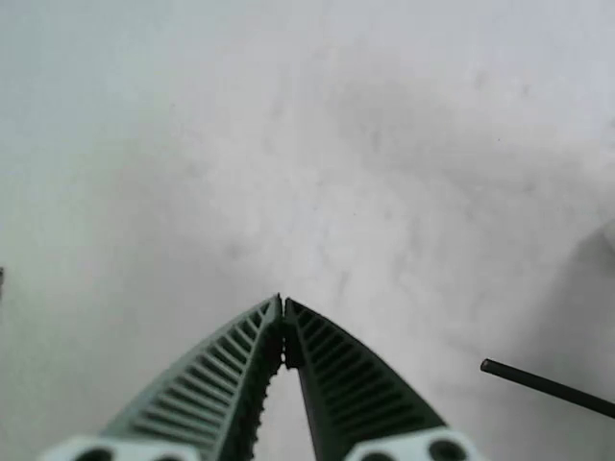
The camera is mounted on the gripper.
In the actual world, pixel [451, 21] is how far from pixel [164, 214]?
Options: 12.5 inches | 5.8 inches
=> 5.8 inches
Which one's nearer, pixel [191, 140] or pixel [438, 290]?
Options: pixel [191, 140] | pixel [438, 290]
=> pixel [438, 290]
What's the depth to pixel [258, 214]?
Options: 4.1 inches | 7.2 inches | 1.3 inches | 2.3 inches
=> 7.2 inches
Give an estimate of the distance between pixel [258, 214] and pixel [487, 41].
Options: 7.3 inches | 4.7 inches | 3.0 inches | 1.9 inches
=> 4.7 inches
Pixel [218, 238] is how far from the camera?
Options: 12.0 inches | 7.2 inches
=> 7.2 inches
I'd like the distance from the camera to pixel [451, 21].
Options: 7.3 inches | 14.6 inches
=> 7.3 inches
How far is it from pixel [438, 290] over to pixel [218, 238]?
Options: 7.7 inches | 3.5 inches
=> 3.5 inches
